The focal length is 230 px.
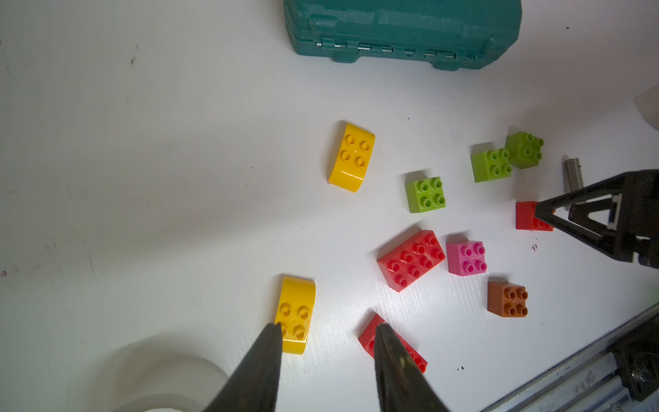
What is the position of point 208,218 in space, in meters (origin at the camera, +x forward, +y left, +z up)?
(0.213, 0.111, -0.011)

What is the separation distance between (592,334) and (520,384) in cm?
12.5

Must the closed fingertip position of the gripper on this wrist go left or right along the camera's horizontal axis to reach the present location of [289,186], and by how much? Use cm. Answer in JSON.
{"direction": "left", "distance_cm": 3.9}

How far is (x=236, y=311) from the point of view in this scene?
213 millimetres

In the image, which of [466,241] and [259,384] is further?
[466,241]

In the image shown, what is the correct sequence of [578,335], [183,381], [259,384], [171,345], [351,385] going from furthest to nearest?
1. [578,335]
2. [351,385]
3. [171,345]
4. [183,381]
5. [259,384]

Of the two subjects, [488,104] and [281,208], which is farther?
[488,104]

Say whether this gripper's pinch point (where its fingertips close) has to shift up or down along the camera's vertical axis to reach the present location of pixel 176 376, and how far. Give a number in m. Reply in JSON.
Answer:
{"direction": "down", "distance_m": 0.073}

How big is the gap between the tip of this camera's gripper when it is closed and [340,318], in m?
0.15

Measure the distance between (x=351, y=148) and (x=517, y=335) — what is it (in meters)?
0.29

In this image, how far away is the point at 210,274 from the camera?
0.689 ft

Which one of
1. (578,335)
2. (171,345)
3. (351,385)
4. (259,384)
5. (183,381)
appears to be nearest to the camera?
(259,384)

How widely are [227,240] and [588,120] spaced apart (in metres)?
0.49

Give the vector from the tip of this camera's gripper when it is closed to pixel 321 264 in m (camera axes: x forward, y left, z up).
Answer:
(0.136, 0.008, -0.005)

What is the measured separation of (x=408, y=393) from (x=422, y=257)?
0.622 ft

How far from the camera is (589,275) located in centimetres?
30.1

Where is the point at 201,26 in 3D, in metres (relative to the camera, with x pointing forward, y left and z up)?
(0.222, 0.124, 0.162)

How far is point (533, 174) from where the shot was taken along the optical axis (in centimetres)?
29.2

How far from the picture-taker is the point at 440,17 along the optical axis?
8.48 inches

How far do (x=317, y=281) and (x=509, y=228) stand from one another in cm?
24.1

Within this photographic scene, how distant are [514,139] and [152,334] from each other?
0.42m

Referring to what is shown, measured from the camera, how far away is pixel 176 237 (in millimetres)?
206

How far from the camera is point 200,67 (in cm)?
22.0

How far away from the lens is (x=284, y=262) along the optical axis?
0.22m

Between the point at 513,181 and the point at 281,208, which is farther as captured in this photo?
the point at 513,181

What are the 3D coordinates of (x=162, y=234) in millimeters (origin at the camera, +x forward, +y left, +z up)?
(204, 148, -24)

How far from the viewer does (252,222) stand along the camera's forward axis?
22.0 cm
